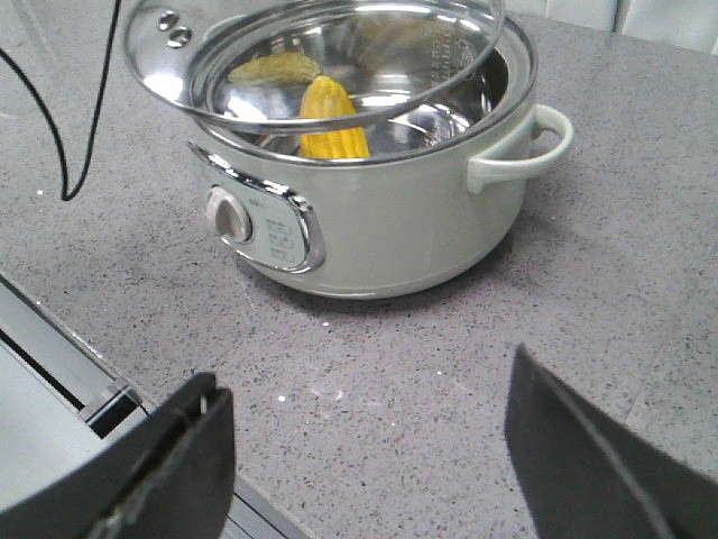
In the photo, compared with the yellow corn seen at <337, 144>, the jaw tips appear lower.
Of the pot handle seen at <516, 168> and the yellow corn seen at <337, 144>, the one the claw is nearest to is the pot handle.
